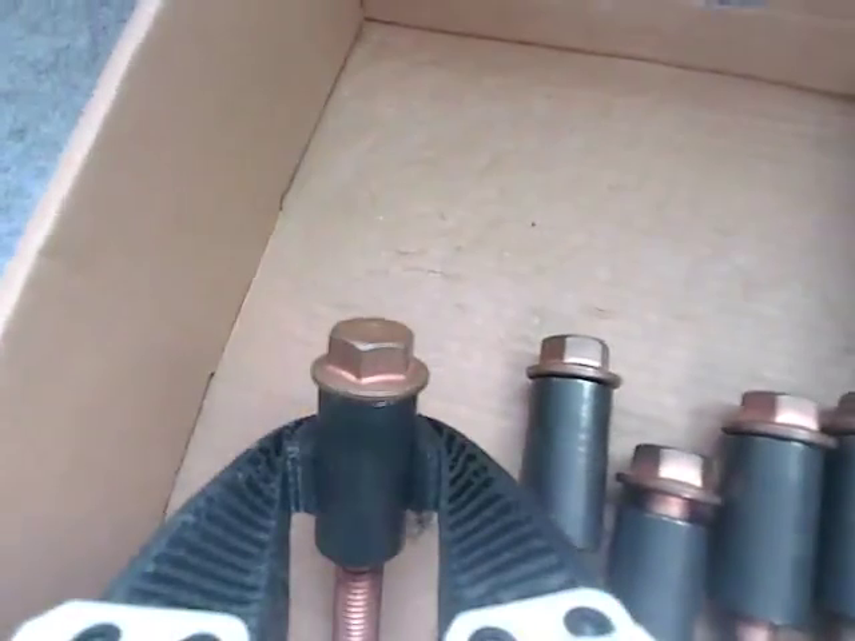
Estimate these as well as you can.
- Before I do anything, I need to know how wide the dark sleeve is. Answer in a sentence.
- The real width of the dark sleeve is roughly 1.9 cm.
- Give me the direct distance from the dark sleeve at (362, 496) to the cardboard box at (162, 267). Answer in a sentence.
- From the dark sleeve to the cardboard box it is 7.1 cm.
